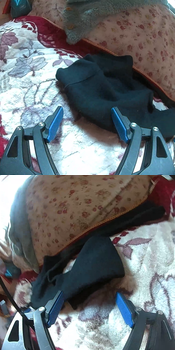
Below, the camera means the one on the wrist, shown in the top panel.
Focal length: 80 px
Could you estimate how far the plush floral blanket at (20, 75) is from the camera, in millimeters? Answer: Roughly 165 millimeters.
Distance of the flowered quilt at (148, 40) from the lens, in millimeters? Answer: 261 millimeters, roughly.
Is the black pants at (108, 91) less than 250 millimeters from the camera? (yes/no) Answer: yes
Estimate the camera's range to the point at (38, 34). Give it in millimeters. Answer: The camera is 267 millimeters from the point at (38, 34).
Would the point at (131, 111) be more than 50 millimeters from the camera in this shot? (yes/no) Answer: yes
What's the camera's distance to the point at (132, 52), in millimeters? Answer: Close to 299 millimeters.
Which lies at a shorter distance from the camera: the point at (56, 86) or the point at (35, 104)? Answer: The point at (35, 104) is closest.
